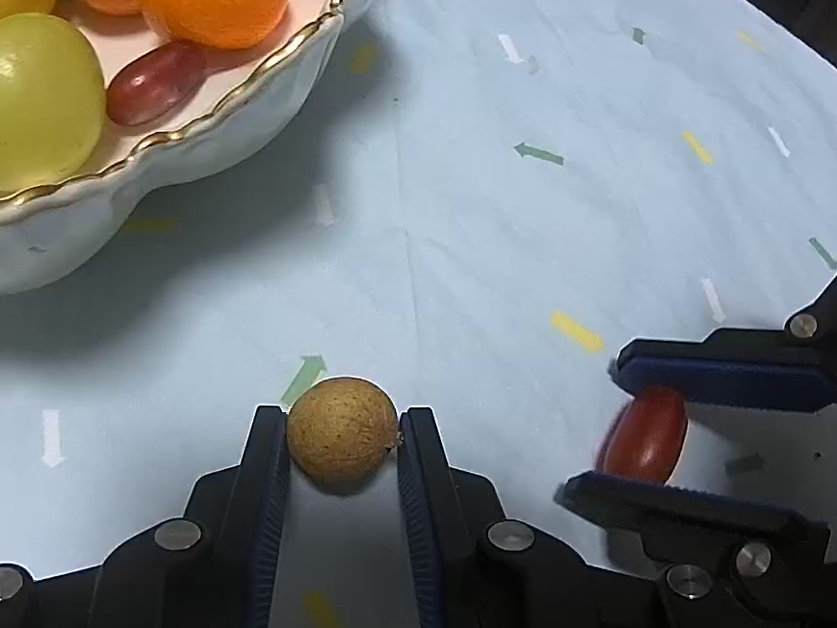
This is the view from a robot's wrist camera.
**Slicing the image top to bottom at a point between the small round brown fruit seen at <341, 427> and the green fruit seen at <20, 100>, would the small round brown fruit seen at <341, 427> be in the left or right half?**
right

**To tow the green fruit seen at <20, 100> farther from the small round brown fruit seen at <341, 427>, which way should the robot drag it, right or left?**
left

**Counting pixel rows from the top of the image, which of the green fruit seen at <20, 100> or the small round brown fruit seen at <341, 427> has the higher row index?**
the small round brown fruit

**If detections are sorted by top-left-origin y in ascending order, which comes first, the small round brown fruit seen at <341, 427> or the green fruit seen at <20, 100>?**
the green fruit

